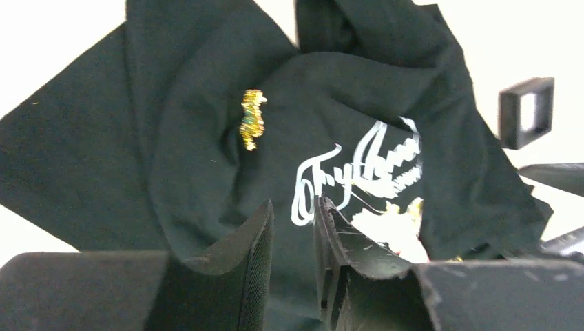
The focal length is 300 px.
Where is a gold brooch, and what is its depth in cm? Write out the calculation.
Location: (252, 122)
Opposite edges: (249, 150), (255, 90)
Apparent size = sqrt((255 - 249)**2 + (150 - 90)**2) = 60 px
Real size ~ 4.3 cm
Depth = focal length * real size / apparent size = 300 * 4.3 / 60 = 21.5 cm
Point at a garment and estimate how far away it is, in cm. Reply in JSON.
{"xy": [132, 175], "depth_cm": 21.8}
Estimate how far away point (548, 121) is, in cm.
36.5
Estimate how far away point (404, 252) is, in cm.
27.6
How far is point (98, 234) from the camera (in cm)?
21.9
